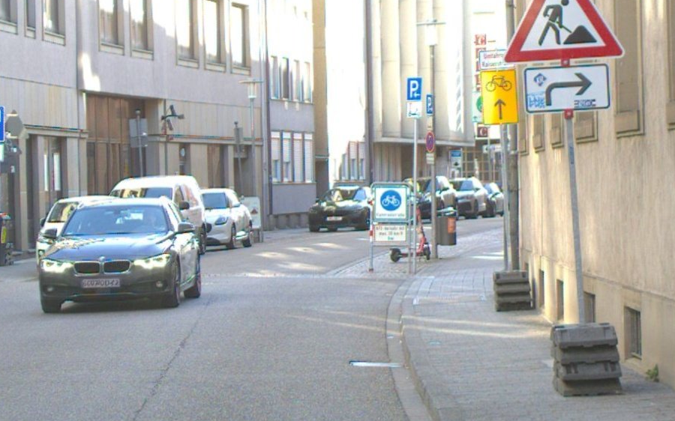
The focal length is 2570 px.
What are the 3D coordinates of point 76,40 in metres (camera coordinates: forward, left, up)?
(58.99, 6.01, 3.89)

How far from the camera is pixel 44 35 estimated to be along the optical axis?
2203 inches

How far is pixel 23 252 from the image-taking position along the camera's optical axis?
169 ft

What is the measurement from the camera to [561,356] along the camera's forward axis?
2148cm

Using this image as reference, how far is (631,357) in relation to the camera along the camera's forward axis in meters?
20.9

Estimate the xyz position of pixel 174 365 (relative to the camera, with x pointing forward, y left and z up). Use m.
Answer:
(22.32, 1.42, -1.35)

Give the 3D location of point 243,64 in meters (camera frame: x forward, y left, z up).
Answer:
(76.11, 2.79, 4.30)

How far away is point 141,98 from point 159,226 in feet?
103

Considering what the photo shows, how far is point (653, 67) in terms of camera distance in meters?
20.3

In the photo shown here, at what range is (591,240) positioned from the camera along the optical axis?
80.3 ft

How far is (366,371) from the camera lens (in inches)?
864

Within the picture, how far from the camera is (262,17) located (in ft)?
260

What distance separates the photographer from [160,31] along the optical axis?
6765cm

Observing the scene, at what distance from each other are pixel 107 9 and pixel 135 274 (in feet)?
99.5
